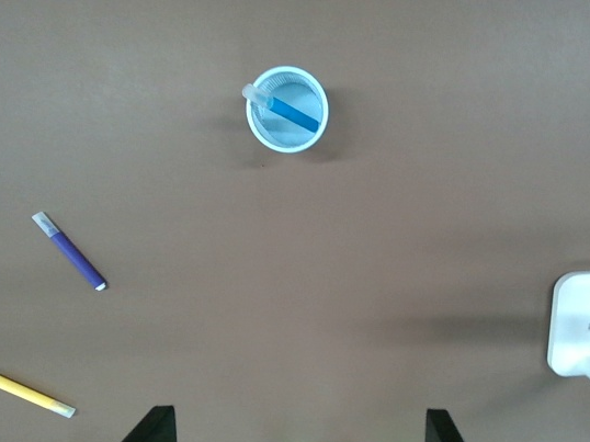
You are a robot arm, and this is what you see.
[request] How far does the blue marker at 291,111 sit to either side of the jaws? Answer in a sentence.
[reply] For the fingers to line up with the blue marker at 291,111, the hand should shift 0.035 m left.
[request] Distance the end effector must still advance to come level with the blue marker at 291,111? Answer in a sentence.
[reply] The fingertips would come level with the blue marker at 291,111 after a forward move of 0.363 m.
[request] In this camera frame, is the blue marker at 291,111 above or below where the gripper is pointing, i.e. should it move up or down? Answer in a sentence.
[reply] To line up on the blue marker at 291,111, the camera view shows the gripper should go up.
